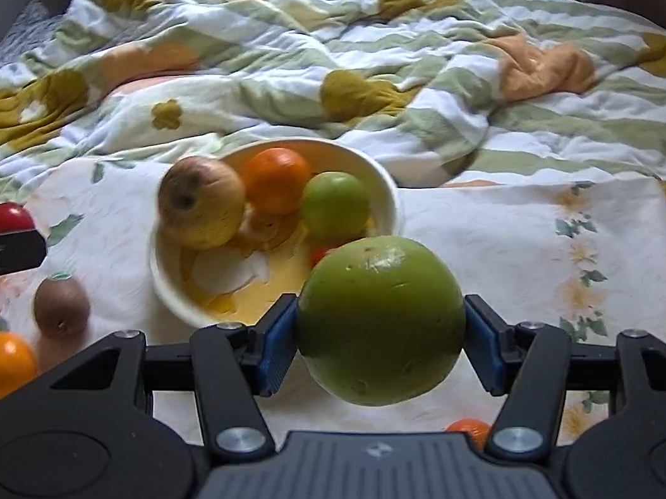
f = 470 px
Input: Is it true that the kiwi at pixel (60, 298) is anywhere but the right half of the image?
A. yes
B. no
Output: A.
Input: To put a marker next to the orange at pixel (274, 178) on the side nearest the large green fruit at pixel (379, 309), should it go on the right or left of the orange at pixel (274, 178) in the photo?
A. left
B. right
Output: B.
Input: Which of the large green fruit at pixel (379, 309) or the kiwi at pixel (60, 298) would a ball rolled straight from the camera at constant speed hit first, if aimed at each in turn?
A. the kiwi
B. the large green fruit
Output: B.
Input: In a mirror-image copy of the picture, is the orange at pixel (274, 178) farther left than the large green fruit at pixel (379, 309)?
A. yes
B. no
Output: B.
